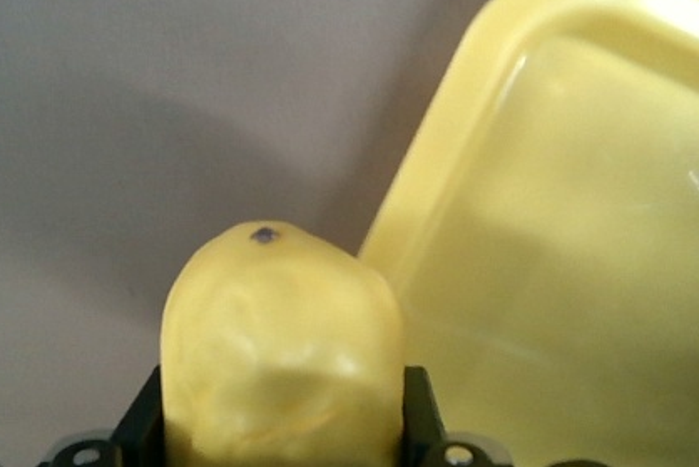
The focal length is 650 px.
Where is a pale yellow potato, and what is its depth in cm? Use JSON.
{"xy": [276, 360], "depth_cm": 12.5}
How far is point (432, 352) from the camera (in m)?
0.250
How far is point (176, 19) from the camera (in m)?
0.221
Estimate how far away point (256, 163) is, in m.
0.234
